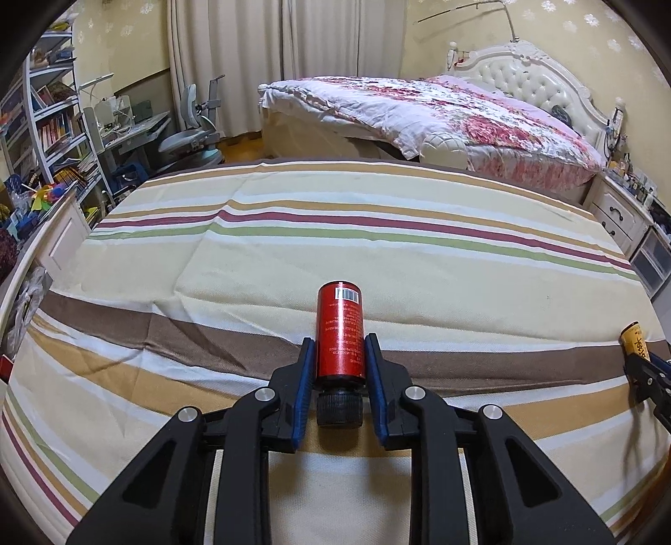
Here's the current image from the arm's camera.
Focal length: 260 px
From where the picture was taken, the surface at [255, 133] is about 2254 mm away.
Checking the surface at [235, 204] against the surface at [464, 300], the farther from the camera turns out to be the surface at [235, 204].
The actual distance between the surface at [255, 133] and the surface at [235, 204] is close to 2607 mm.
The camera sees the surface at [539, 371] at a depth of 119 mm.
